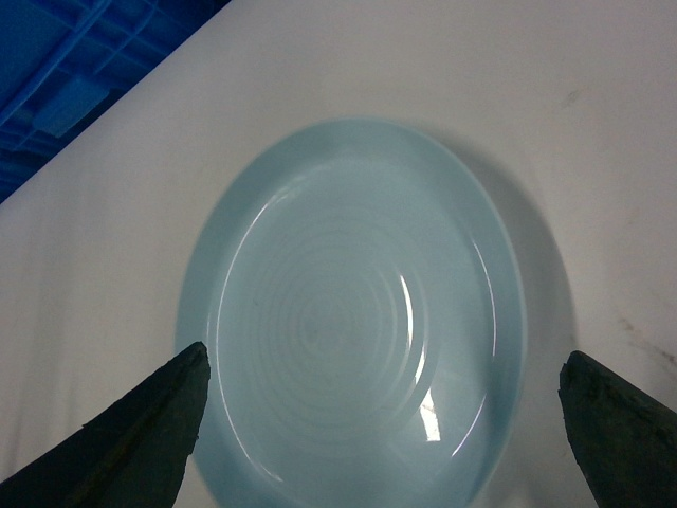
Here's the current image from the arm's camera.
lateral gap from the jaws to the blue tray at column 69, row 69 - left: 25.1 centimeters
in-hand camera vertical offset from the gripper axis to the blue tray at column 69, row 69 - up: 3.5 centimeters
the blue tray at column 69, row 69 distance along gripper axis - 31.6 centimeters
